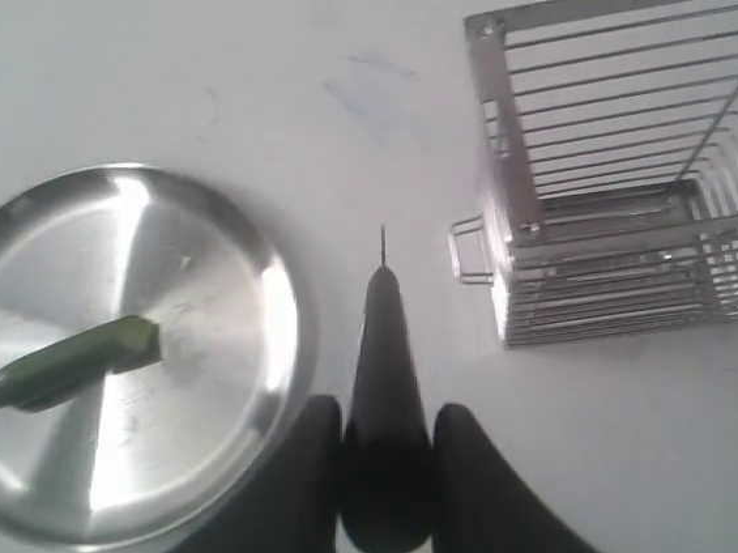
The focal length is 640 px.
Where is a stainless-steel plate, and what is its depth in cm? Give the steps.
Position in the image: (106, 469)
Edges: (135, 165), (135, 540)
Apparent size = 540 − 165 = 375 px
Physical size ≈ 26.4 cm
Distance = focal length × physical size ÷ apparent size = 640 × 26.4 ÷ 375 = 45.1 cm
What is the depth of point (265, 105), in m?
0.50
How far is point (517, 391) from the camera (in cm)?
41.5
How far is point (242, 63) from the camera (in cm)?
51.3
